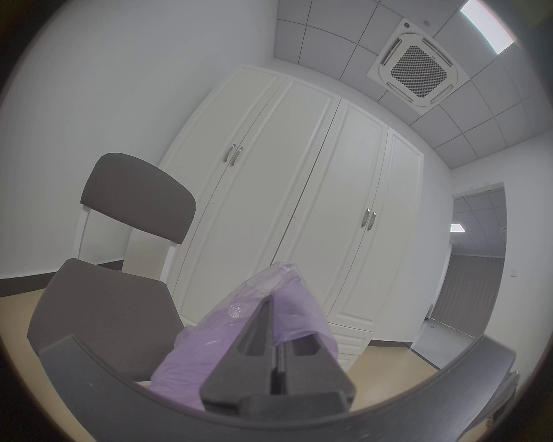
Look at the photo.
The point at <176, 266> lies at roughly 65.9 centimetres from the camera.
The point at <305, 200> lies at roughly 72.1 centimetres from the camera.
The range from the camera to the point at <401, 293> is 115.5 centimetres.
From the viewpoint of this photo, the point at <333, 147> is 75.0 centimetres away.
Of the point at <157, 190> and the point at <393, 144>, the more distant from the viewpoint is the point at <393, 144>.
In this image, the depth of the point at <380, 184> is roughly 75.9 centimetres.
